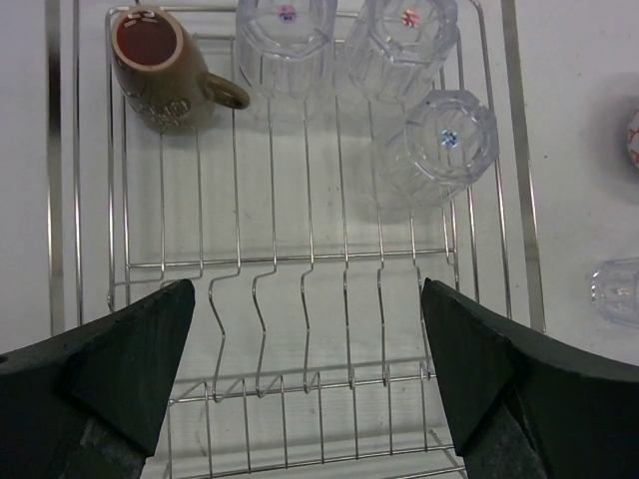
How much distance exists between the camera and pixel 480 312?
10.7 centimetres

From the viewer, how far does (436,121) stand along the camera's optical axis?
0.843 feet

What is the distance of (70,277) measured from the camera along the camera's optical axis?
32.3 cm

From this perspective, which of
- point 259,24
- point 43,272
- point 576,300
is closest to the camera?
point 259,24

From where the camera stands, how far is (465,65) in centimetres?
38.9

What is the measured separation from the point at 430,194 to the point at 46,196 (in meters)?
0.314

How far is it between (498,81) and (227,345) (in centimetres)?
37.0

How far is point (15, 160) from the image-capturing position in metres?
0.323

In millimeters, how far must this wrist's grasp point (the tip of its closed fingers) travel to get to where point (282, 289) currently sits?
204

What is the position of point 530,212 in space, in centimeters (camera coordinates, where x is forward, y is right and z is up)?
(39.0, 20.7, 3.1)

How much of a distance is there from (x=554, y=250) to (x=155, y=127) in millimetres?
389

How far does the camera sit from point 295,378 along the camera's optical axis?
0.345 meters

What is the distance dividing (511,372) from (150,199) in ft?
1.076

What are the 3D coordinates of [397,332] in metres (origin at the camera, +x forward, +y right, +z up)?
(0.362, 0.067, -0.084)

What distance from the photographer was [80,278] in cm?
32.4

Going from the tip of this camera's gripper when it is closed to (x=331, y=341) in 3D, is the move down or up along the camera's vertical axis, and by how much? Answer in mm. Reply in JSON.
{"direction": "down", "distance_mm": 65}

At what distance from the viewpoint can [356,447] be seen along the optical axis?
0.346m

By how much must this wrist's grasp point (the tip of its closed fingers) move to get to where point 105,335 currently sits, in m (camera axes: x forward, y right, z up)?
(-0.058, -0.044, 0.002)

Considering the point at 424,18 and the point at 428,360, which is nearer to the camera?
the point at 424,18

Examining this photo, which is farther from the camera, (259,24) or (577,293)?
(577,293)

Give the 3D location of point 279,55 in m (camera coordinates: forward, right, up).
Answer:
(0.248, -0.030, 0.120)

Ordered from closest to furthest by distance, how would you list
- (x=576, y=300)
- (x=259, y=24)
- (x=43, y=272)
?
1. (x=259, y=24)
2. (x=43, y=272)
3. (x=576, y=300)

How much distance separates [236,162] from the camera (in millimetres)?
348

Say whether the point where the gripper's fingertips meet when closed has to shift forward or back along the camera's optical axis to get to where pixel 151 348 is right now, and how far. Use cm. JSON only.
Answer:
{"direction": "back", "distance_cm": 3.8}

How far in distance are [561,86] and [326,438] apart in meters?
0.423

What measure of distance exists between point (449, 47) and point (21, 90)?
1.147 ft
